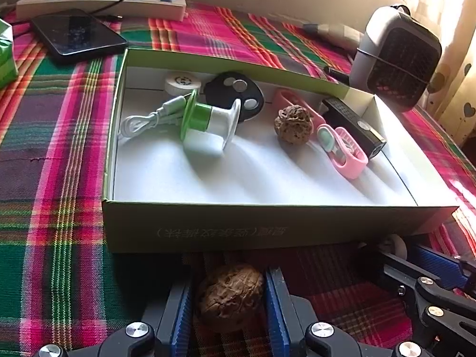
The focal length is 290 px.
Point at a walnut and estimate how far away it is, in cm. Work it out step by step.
Location: (229, 293)
Opposite edges: (204, 279), (254, 313)
Span in the image = sqrt((254 - 204)^2 + (313 - 279)^2) = 60 px
Real span: about 2.3 cm
Distance from the camera = focal length * real span / span in the image = 290 * 2.3 / 60 = 11.1 cm
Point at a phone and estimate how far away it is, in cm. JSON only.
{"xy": [74, 36], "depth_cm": 23.7}
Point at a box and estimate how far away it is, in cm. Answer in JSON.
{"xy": [232, 216], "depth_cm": 11.6}
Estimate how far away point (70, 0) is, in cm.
28.8
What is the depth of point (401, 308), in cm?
14.8
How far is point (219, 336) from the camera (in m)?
0.12
